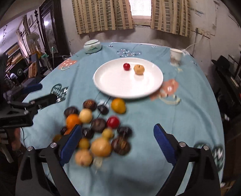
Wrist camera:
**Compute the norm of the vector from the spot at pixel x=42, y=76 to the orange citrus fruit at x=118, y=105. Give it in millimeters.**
My estimate is 2633 mm.

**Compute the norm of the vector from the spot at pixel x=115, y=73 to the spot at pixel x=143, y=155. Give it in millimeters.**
My estimate is 321 mm.

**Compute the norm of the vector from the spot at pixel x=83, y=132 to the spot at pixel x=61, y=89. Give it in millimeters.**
My estimate is 260 mm.

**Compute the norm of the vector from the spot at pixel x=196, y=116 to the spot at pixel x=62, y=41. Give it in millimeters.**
My estimate is 1921 mm.

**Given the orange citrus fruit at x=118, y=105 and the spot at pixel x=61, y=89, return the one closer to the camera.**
The nearer one is the orange citrus fruit at x=118, y=105.

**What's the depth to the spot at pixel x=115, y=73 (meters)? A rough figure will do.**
I'd say 0.39 m.

